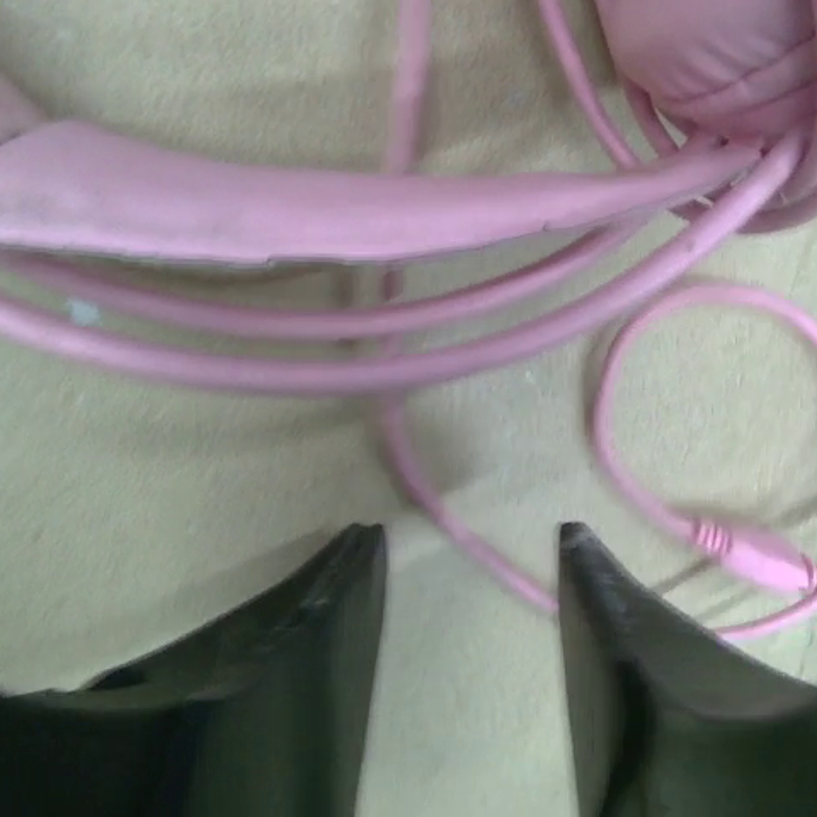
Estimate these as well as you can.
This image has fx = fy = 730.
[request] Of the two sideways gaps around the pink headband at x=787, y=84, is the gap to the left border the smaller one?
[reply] No
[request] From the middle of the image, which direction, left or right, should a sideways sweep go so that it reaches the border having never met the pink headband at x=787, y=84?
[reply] Left
